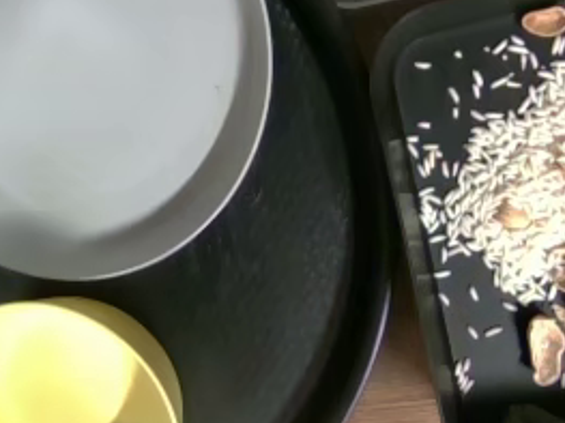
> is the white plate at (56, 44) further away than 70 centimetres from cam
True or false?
false
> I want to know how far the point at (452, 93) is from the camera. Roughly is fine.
29 centimetres
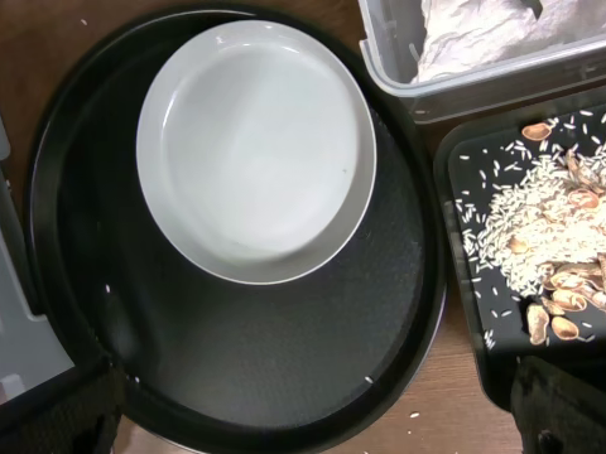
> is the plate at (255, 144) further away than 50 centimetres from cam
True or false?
false
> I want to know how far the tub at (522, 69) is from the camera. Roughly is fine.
24 centimetres
